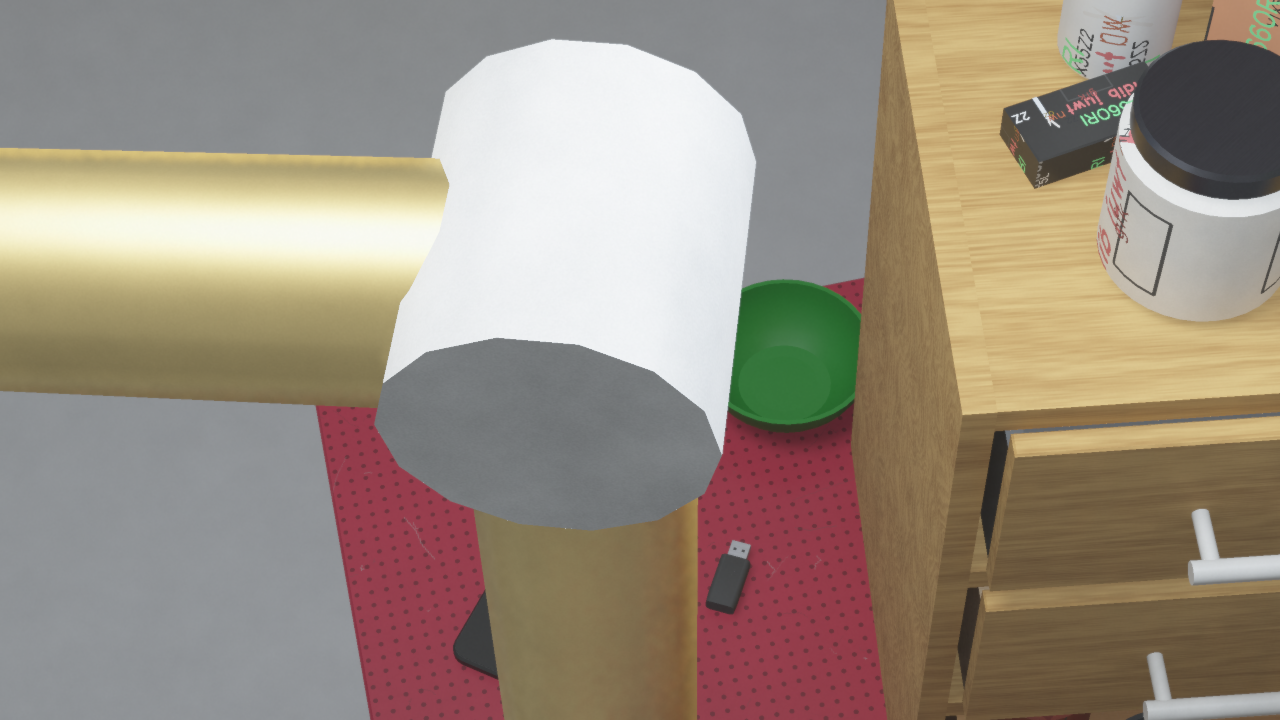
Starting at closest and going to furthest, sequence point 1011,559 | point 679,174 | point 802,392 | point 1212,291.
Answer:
point 679,174
point 1212,291
point 1011,559
point 802,392

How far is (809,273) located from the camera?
7.877 ft

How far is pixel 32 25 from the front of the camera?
2.629m

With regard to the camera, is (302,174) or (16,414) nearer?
(302,174)

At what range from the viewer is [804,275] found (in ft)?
7.873

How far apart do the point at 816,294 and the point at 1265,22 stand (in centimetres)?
54.1

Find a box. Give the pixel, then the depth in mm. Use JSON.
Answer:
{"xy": [1069, 126], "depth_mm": 1065}

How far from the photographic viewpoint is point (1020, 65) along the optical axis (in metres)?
1.113

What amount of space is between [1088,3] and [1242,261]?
153mm

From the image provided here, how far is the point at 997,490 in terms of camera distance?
107.6 centimetres

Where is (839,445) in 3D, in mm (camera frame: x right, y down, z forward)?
(127, 54, 1500)

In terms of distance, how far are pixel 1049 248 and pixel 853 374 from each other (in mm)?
464

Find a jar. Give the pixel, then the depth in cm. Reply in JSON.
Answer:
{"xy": [1197, 184], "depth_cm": 95.3}

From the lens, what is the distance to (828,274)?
2399 mm

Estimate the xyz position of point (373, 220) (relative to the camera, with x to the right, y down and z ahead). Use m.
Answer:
(-0.077, -0.040, 0.685)

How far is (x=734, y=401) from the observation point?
1510 millimetres

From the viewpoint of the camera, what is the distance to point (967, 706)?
47.55 inches

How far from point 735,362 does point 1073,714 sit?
0.368 m

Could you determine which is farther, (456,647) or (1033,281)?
(456,647)
